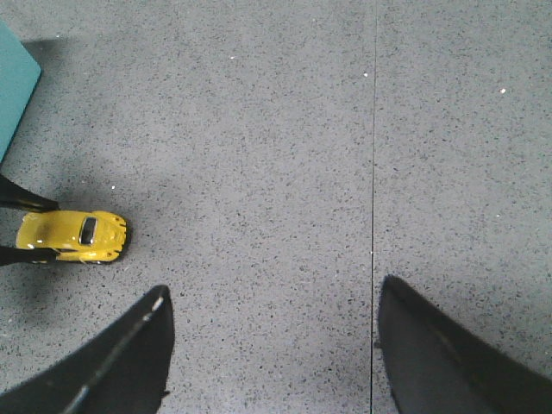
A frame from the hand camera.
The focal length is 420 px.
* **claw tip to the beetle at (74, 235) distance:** 12.0 inches.
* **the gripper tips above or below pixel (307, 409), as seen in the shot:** Above.
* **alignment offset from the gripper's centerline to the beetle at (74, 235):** 6.9 inches to the left; 3.5 inches down.
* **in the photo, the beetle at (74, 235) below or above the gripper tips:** Above.
